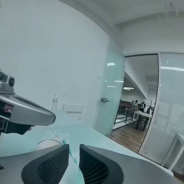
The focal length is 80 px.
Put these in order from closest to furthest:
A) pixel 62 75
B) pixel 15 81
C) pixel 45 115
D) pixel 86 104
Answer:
pixel 45 115 < pixel 15 81 < pixel 62 75 < pixel 86 104

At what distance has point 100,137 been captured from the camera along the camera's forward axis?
0.458 meters

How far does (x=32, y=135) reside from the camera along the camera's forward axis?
0.289m

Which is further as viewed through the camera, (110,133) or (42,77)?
(110,133)

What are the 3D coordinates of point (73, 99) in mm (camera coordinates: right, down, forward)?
(-264, 108, 1094)

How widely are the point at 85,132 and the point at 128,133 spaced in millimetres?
2744

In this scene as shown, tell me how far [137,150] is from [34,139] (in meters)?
2.200

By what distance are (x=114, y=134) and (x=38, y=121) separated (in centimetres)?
262.8

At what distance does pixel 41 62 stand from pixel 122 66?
185.4cm

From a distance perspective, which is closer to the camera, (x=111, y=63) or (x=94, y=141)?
(x=94, y=141)

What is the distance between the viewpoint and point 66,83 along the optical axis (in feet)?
3.270

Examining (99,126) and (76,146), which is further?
(99,126)

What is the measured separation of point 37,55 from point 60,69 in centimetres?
32.3

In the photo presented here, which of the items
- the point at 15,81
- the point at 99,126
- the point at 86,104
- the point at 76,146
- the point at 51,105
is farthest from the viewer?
the point at 99,126

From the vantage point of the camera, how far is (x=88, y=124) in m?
1.359

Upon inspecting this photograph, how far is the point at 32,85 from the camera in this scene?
0.698 meters

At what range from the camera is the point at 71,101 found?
1.068 meters

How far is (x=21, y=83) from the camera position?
61.0 cm

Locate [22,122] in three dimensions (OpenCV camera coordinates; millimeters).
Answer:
(-107, 45, 81)

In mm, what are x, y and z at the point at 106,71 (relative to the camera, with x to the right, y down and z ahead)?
(284, -410, 1552)

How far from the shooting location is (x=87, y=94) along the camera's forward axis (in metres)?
1.281

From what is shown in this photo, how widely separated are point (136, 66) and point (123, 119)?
2572 millimetres

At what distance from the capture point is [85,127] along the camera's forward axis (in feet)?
1.865
